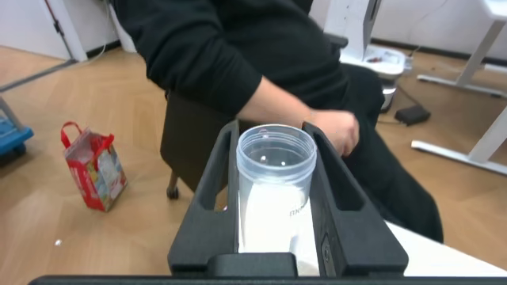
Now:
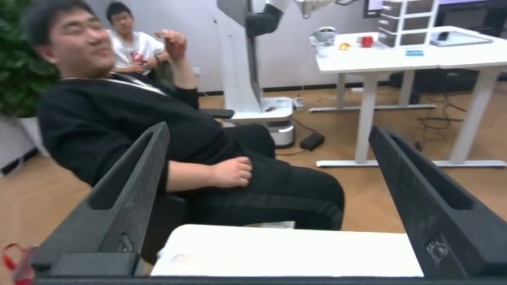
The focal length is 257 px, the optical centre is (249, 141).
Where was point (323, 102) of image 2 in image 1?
[438, 72]
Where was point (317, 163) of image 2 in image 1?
[412, 143]
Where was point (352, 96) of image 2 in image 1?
[483, 74]
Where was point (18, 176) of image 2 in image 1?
[98, 63]
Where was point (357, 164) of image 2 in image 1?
[471, 161]
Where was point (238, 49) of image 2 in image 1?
out of view
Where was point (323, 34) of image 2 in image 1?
out of view
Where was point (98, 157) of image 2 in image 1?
[163, 33]
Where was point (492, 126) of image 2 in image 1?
out of view
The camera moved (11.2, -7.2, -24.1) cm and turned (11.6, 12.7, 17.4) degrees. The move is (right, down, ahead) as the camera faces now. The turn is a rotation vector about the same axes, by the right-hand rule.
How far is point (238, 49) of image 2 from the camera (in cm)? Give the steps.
In image 1: out of view, so can't triangulate
Estimated depth ≈ 179.9 cm
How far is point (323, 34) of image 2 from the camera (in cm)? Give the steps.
In image 1: out of view, so can't triangulate
Estimated depth ≈ 209.2 cm
